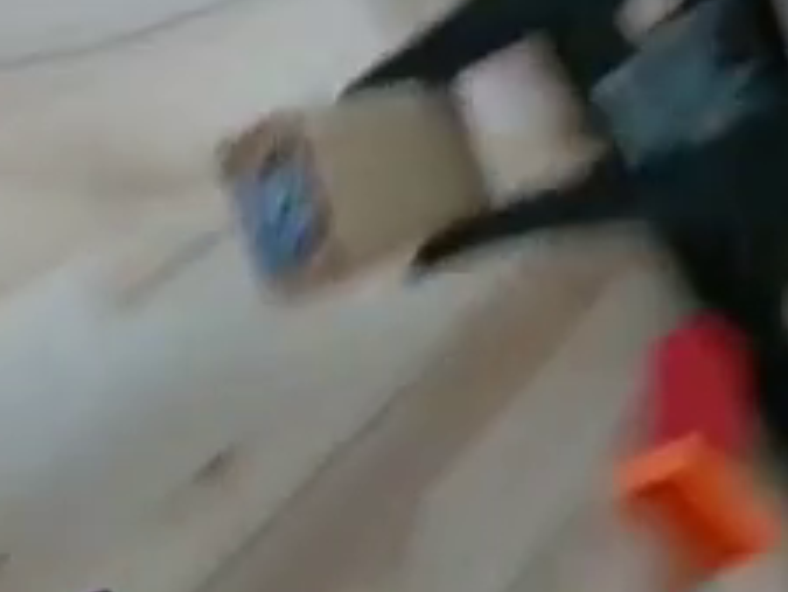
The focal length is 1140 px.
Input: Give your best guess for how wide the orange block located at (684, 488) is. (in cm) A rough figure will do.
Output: Approx. 5 centimetres
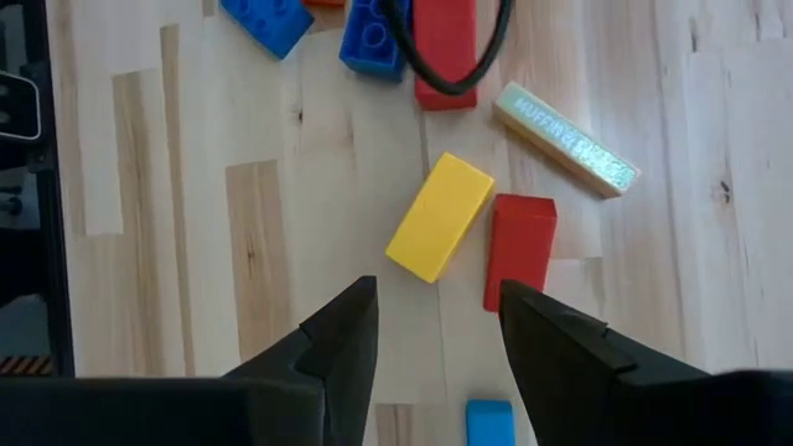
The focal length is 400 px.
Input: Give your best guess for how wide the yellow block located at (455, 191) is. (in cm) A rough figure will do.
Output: Approx. 3 centimetres
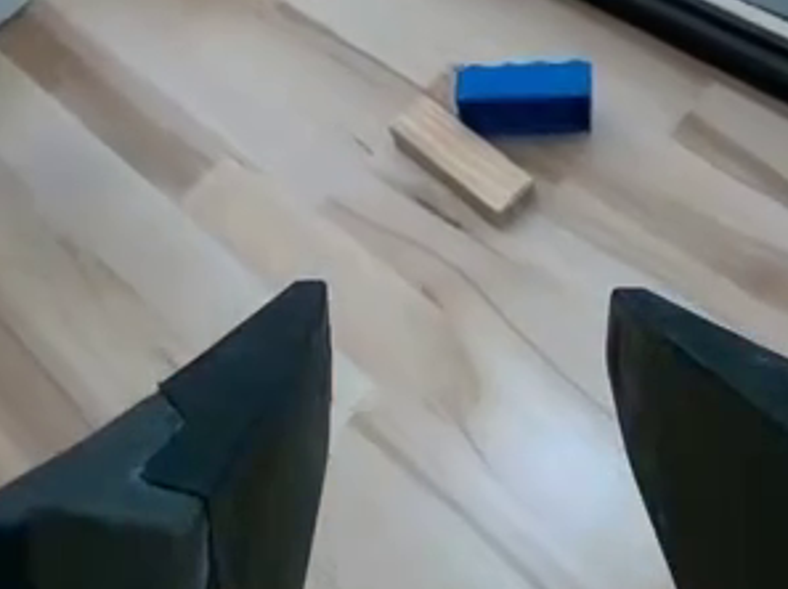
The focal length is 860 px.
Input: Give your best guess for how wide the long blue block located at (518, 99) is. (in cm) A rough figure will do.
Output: Approx. 3 centimetres
